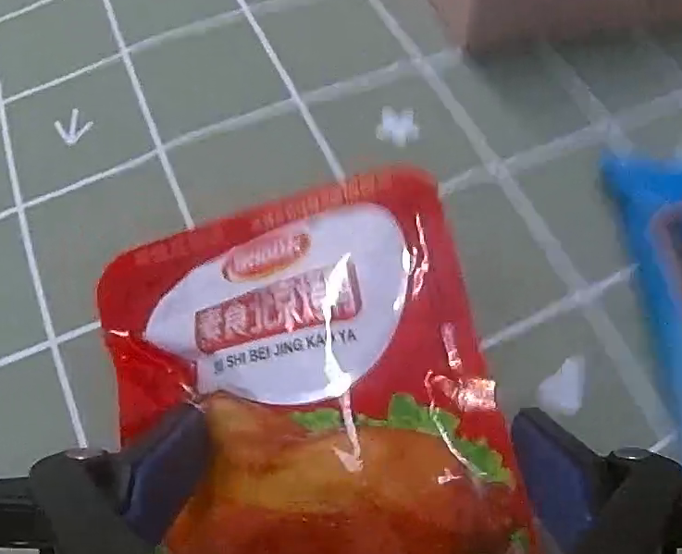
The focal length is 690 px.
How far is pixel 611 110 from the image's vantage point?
0.226 m

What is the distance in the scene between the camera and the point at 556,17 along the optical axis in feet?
0.754

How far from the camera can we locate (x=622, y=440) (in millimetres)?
171

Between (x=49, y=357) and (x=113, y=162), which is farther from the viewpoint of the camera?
(x=113, y=162)

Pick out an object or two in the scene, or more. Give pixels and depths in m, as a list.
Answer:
- red snack packet (317, 374): 0.141 m

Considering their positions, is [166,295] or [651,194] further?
[651,194]

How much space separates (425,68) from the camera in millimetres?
231

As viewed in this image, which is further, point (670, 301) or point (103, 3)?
point (103, 3)

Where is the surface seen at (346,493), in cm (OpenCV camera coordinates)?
(0.1, 4.3, 13.2)

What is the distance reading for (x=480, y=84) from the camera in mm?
228

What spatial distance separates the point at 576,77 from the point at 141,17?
6.39 inches

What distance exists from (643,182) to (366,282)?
106 mm

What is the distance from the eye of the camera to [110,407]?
0.566ft

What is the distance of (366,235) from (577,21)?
146mm

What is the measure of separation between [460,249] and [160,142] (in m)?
0.099

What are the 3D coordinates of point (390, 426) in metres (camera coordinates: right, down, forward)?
(0.010, 0.030, 0.137)

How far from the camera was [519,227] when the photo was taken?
0.202 metres

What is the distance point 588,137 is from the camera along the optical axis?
22.0 cm
